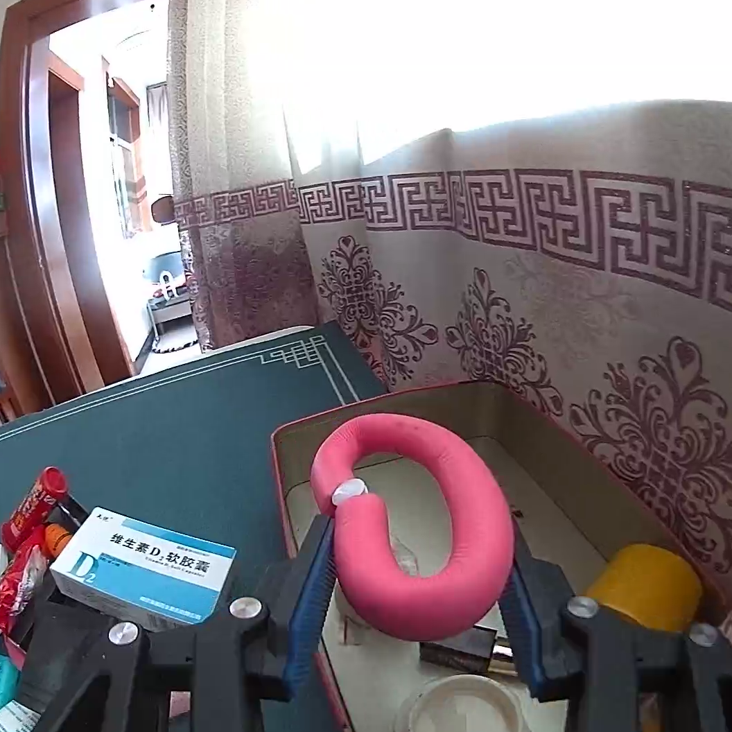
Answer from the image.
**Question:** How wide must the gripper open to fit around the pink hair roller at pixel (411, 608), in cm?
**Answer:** 4.4 centimeters

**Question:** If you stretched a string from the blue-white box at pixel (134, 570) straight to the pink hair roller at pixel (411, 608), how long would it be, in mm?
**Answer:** 204 millimeters

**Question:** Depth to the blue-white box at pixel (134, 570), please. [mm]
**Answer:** 198 millimeters

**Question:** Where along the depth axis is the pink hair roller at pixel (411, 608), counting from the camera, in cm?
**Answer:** 8.3 centimeters

